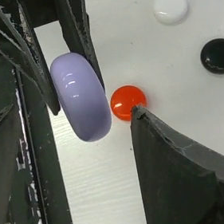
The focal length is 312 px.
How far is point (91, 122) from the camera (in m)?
0.153
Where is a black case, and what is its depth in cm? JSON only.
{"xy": [219, 55], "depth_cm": 40.5}
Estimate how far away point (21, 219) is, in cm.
42.3
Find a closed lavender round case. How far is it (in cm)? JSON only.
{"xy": [80, 95], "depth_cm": 14.8}
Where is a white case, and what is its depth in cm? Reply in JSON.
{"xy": [171, 6], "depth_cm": 44.7}
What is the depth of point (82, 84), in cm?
14.9
